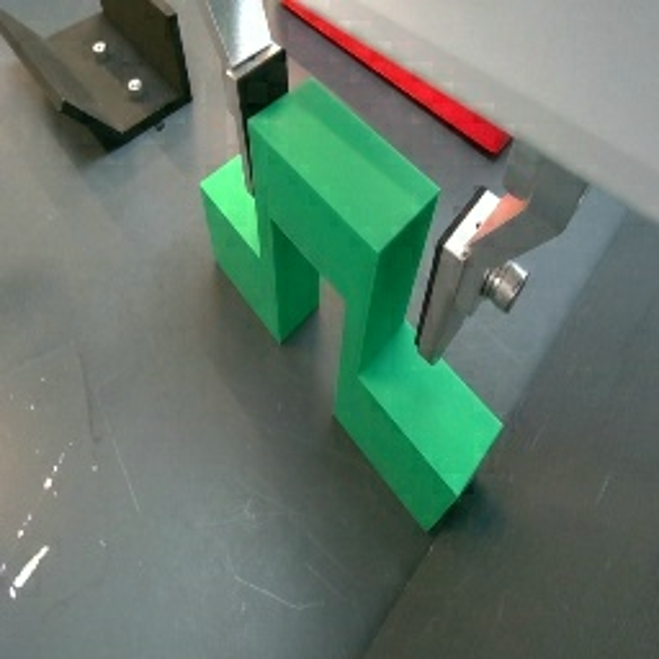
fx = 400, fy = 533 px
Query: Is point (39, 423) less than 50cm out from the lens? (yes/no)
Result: yes
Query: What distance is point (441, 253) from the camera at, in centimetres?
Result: 11.0cm
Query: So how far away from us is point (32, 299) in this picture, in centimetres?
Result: 22.3cm
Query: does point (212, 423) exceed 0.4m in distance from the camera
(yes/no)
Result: no
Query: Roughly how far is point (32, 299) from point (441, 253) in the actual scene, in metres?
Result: 0.226m
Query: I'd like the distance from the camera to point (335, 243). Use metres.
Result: 0.128m
